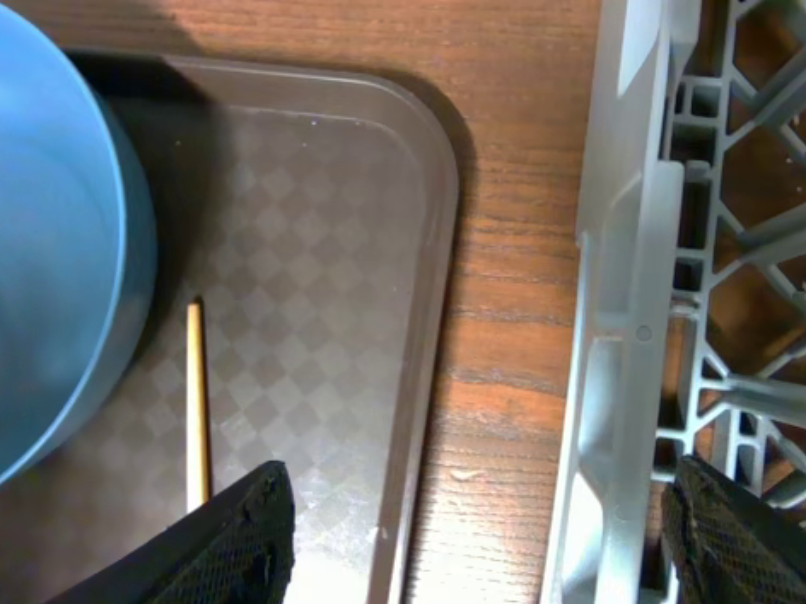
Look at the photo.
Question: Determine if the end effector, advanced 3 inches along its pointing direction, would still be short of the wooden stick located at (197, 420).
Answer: Yes

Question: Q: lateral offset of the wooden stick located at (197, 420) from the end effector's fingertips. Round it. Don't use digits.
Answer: Five inches to the left

